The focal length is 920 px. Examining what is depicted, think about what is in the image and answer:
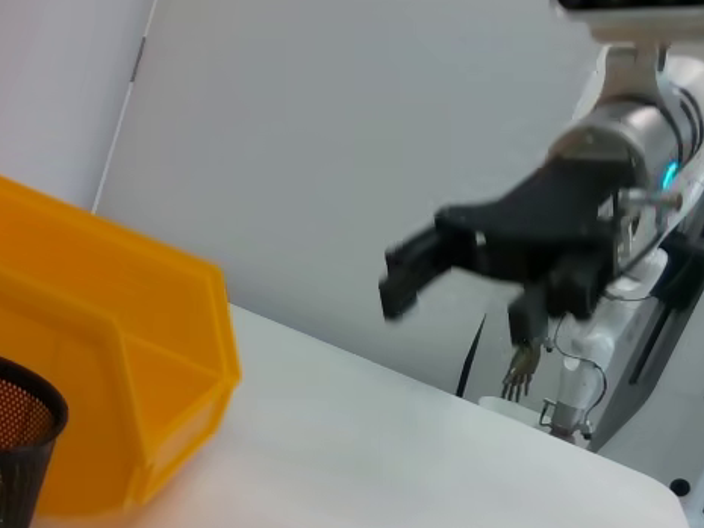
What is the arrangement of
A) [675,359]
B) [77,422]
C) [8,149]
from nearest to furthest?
[77,422] → [8,149] → [675,359]

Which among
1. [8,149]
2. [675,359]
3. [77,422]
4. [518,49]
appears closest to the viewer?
[77,422]

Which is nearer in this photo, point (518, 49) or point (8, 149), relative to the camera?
point (8, 149)

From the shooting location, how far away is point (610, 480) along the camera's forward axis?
79.9cm

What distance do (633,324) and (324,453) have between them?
1577 millimetres

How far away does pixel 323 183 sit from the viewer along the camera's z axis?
2.927 feet

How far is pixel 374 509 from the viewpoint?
598mm

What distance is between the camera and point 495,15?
2.748 ft

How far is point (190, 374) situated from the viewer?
22.01 inches

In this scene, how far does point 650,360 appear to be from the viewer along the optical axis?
208.7 centimetres

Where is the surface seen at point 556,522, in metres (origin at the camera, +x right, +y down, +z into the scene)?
(0.151, 0.191, 0.680)

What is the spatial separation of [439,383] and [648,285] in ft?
3.647

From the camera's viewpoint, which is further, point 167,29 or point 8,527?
point 167,29

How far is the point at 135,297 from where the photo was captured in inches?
22.11

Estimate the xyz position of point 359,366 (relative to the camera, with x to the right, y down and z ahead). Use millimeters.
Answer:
(7, 95, 845)

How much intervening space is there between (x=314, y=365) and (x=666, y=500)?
32.7 centimetres

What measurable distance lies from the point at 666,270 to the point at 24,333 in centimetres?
178.1

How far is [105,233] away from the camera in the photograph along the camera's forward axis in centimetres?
55.9

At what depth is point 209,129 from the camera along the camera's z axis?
897 millimetres

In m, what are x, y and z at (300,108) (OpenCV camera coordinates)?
(-0.049, -0.148, 0.880)

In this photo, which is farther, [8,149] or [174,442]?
[8,149]

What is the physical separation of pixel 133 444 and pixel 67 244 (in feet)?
0.588

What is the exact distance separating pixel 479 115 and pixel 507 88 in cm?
3.5
